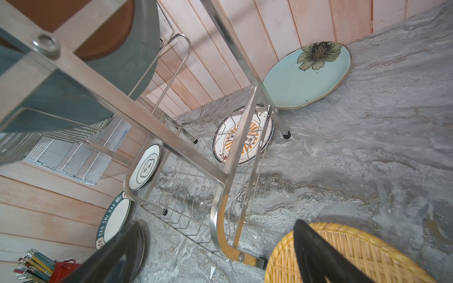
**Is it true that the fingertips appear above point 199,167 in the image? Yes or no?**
No.

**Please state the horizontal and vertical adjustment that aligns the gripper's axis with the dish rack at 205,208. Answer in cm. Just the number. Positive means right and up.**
[-2, -23]

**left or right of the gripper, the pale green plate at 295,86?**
right

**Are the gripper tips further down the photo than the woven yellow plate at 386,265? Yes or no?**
No.

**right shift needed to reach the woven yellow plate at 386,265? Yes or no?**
Yes.

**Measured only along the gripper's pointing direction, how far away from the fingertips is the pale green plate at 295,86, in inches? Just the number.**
14

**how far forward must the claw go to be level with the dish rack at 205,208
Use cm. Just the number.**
21

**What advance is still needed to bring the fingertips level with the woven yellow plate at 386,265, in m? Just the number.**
0.03

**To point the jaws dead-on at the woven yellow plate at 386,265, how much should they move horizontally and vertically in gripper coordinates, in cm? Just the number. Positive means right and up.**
[19, -10]

